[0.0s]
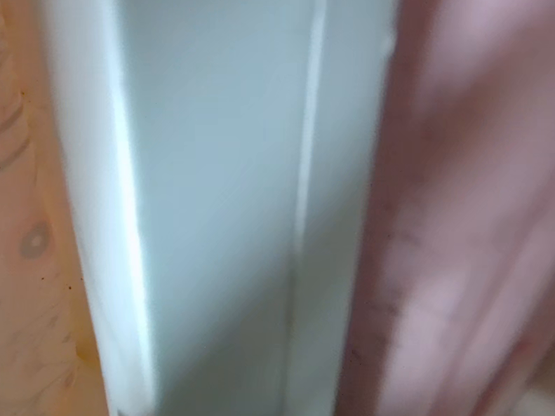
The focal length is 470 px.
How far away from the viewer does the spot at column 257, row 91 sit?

0.050 m

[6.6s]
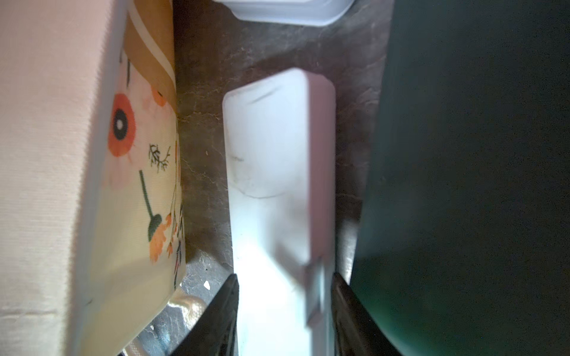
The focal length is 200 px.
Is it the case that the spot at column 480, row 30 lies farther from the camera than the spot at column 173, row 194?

no

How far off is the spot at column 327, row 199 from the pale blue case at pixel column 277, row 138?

0.038 m

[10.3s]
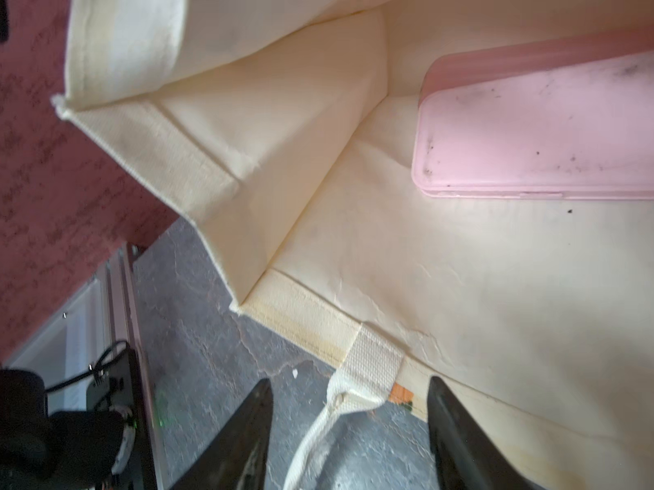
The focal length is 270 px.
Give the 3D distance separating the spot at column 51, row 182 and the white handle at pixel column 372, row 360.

0.516 m

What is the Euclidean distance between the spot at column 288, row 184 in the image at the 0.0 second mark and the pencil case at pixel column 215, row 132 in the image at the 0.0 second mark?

0.011 m

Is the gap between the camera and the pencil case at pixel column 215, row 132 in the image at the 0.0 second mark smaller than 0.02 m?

no

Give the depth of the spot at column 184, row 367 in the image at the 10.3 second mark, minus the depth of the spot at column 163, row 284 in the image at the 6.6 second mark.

0.198 m

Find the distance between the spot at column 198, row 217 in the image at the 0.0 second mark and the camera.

0.051 m

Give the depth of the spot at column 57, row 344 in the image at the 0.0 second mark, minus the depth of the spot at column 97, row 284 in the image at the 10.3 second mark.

-0.280 m

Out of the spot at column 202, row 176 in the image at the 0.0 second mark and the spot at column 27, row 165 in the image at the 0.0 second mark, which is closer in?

the spot at column 202, row 176 in the image at the 0.0 second mark

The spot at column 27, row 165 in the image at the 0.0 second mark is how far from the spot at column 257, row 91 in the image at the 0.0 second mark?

0.161 m

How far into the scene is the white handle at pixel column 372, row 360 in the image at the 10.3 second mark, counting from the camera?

0.189 m

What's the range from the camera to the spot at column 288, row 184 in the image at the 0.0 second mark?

0.056 m

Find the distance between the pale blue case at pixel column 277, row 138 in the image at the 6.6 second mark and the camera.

0.097 m

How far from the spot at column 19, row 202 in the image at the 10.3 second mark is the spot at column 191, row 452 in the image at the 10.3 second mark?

0.416 m

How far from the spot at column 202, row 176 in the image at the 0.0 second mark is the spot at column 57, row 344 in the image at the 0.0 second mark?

0.210 m

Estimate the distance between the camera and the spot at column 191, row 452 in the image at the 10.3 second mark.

0.274 m

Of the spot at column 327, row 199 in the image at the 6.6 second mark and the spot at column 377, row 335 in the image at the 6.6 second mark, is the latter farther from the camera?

no

